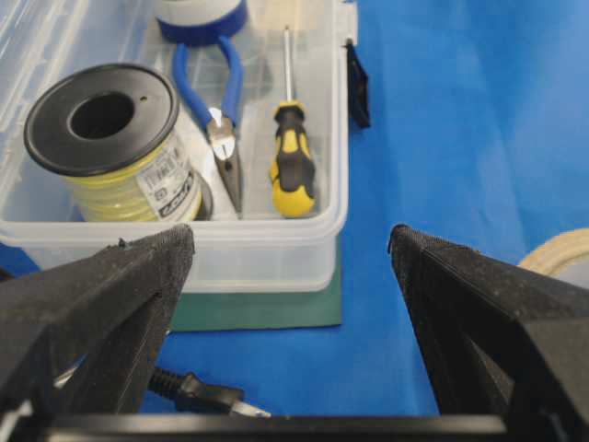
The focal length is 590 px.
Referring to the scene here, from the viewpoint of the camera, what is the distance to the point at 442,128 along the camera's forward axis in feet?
1.309

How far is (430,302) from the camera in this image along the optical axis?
0.139m

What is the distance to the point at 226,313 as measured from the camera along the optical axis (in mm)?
342

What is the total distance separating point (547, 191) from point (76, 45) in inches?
12.47

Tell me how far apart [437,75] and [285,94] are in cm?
11.2

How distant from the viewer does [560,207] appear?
1.164 feet

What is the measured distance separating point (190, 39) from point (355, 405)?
303 mm

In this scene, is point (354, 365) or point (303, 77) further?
point (303, 77)

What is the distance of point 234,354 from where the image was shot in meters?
0.329

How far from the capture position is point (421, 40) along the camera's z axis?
45.2cm

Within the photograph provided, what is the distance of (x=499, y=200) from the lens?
362 millimetres

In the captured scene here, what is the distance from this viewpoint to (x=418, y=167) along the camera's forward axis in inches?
15.05

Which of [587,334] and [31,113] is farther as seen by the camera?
[31,113]

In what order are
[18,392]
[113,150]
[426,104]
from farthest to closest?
[426,104] > [113,150] > [18,392]

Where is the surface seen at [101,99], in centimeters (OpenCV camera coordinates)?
(-9.8, -6.3, 31.5)

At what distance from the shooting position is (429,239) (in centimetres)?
14.6

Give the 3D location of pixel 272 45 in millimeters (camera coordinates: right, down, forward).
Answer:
(-9, -135, 459)

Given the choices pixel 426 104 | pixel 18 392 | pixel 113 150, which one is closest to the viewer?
pixel 18 392

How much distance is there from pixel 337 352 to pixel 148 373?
0.198 meters

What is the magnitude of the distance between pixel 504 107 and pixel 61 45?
0.301m

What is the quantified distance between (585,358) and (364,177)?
0.299 meters

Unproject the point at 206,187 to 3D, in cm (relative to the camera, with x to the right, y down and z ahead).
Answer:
(-4.9, -1.9, 37.4)

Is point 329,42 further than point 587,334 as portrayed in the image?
Yes
